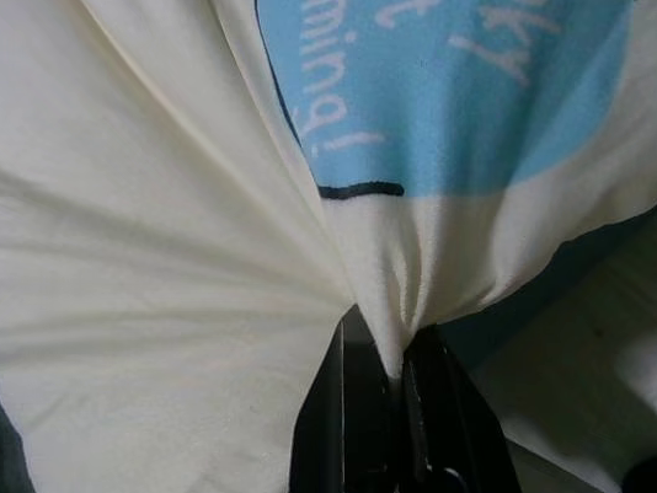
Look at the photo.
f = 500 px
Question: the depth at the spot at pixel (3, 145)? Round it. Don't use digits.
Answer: fourteen centimetres

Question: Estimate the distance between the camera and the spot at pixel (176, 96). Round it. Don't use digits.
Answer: thirteen centimetres

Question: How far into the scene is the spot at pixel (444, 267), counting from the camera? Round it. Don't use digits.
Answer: nine centimetres

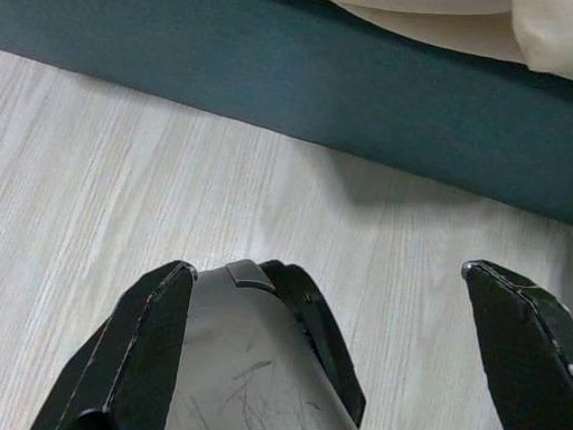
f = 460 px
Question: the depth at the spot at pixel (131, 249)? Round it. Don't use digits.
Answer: forty-four centimetres

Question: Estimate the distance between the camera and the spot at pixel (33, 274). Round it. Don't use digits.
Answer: forty-three centimetres

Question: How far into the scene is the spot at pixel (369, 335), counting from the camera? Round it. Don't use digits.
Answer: forty-five centimetres

